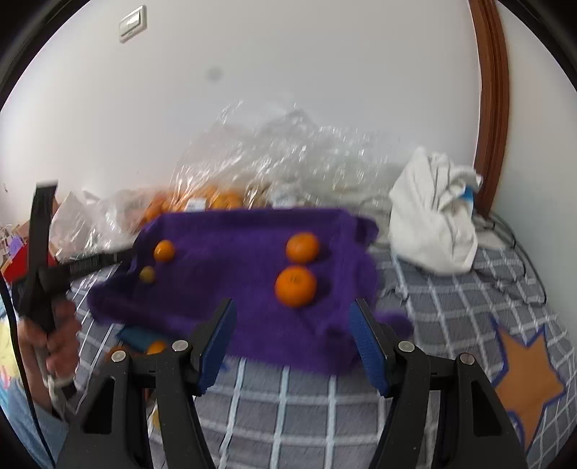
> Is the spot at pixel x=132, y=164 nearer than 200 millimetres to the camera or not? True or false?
false
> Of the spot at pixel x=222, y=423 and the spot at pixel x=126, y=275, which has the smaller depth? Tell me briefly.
Looks like the spot at pixel x=222, y=423.
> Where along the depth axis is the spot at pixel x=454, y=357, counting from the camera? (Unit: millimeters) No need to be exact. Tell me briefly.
I'd say 154 millimetres.
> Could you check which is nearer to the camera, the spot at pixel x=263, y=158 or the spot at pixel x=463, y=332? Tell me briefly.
The spot at pixel x=463, y=332 is closer to the camera.
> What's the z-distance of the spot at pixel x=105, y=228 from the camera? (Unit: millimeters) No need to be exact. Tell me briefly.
I'd estimate 349 millimetres.
